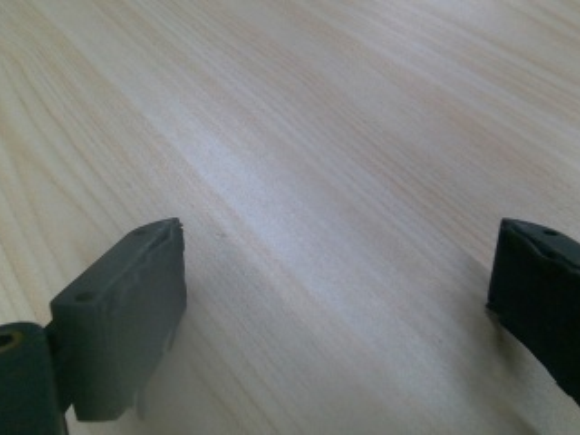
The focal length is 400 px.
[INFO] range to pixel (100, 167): 12.6 cm
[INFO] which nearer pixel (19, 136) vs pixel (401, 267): pixel (401, 267)
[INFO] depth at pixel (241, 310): 10.3 cm
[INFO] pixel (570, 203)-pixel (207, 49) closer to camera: pixel (570, 203)
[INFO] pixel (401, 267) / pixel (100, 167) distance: 9.7 cm
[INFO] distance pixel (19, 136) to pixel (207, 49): 7.2 cm
